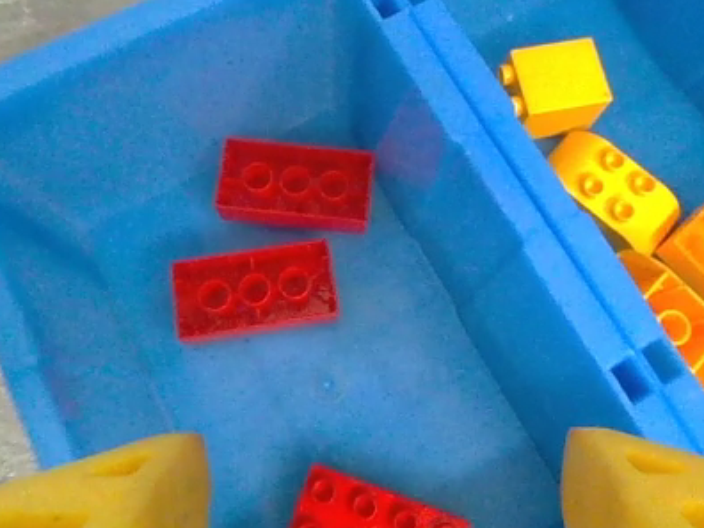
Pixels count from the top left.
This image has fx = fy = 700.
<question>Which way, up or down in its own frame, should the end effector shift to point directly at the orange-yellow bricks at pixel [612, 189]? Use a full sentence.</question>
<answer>In the tool frame, the vertical direction toward the orange-yellow bricks at pixel [612, 189] is down.</answer>
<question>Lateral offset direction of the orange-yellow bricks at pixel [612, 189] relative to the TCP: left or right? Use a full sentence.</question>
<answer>Relative to the gripper, the orange-yellow bricks at pixel [612, 189] is on the right.</answer>
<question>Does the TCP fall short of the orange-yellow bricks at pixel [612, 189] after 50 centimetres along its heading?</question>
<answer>No</answer>
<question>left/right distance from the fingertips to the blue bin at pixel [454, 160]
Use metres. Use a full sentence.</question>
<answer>Measured left/right from the fingertips, the blue bin at pixel [454, 160] sits 0.022 metres right.</answer>
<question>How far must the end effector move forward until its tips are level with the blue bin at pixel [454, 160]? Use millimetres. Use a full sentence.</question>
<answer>The fingertips would come level with the blue bin at pixel [454, 160] after a forward move of 136 millimetres.</answer>
